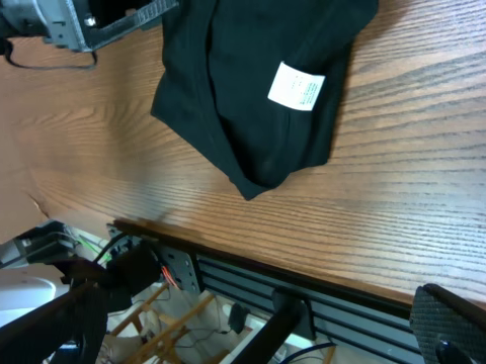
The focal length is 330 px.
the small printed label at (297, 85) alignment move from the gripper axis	Right 2.7 cm, up 3.4 cm.
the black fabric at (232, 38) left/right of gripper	Left.
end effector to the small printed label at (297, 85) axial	17.9 cm.
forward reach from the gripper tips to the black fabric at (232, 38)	23.8 cm.
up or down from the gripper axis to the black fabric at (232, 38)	Up.
